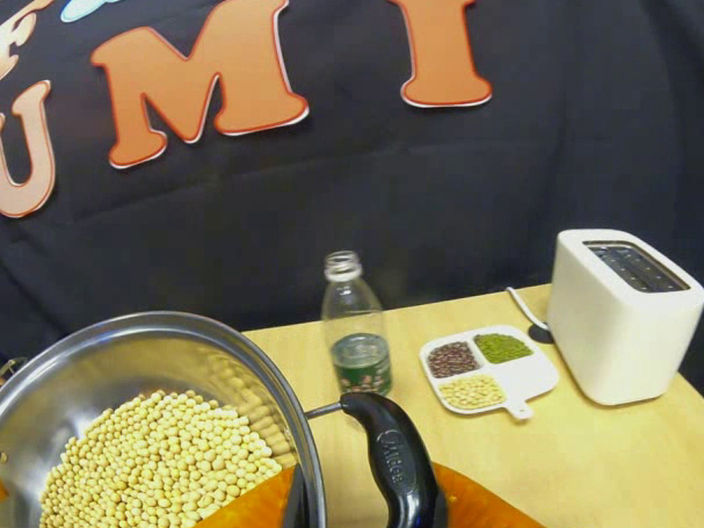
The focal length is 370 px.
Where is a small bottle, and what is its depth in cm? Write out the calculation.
Position in the image: (355, 324)
Endpoints: (323, 330), (383, 318)
Size in the image = √((383 − 323)² + (330 − 318)²) = 61 px
Actual size ≈ 5.7 cm
Distance = focal length × actual size ÷ size in the image = 370 × 5.7 ÷ 61 = 34.6 cm
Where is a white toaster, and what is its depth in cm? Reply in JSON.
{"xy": [625, 312], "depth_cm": 29.0}
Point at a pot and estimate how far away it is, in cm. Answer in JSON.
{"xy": [98, 364], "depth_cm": 21.8}
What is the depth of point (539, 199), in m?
0.62
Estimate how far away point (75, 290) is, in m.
0.61
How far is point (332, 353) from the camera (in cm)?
35.4
